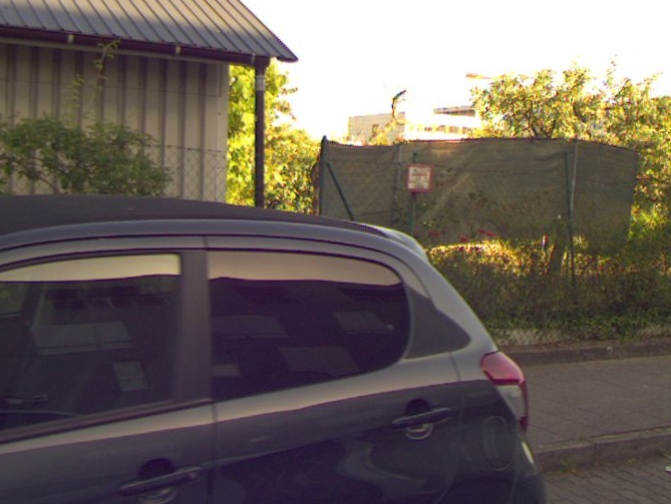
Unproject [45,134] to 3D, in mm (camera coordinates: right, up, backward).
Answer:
(-1813, 708, -6038)

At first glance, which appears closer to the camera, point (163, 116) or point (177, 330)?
point (177, 330)

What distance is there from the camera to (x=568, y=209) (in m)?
10.5

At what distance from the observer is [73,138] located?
6.09 metres

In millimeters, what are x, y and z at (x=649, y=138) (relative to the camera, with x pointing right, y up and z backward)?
(3534, 1238, -11238)

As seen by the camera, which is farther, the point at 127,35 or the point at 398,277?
the point at 127,35

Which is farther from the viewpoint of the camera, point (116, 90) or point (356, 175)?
point (356, 175)

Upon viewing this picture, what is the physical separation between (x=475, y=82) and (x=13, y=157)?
725cm

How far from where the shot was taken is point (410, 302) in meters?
2.98

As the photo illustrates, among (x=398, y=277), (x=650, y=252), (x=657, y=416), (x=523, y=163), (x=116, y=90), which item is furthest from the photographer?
(x=523, y=163)

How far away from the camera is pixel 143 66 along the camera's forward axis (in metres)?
7.25

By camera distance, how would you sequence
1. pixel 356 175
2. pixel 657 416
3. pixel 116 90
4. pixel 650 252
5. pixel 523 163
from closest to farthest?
pixel 657 416, pixel 116 90, pixel 356 175, pixel 650 252, pixel 523 163

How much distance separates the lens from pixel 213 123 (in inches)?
299

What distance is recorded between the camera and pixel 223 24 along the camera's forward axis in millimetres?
7407

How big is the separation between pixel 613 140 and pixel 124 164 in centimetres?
591

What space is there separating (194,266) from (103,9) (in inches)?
190

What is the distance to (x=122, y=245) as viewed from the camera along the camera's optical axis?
98.8 inches

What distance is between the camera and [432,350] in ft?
9.95

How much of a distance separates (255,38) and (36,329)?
14.0 feet

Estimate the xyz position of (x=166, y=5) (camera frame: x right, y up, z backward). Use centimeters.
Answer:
(-131, 182, -744)

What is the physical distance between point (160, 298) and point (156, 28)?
460cm

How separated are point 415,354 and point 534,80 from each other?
10369mm

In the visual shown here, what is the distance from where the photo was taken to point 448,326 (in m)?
3.04
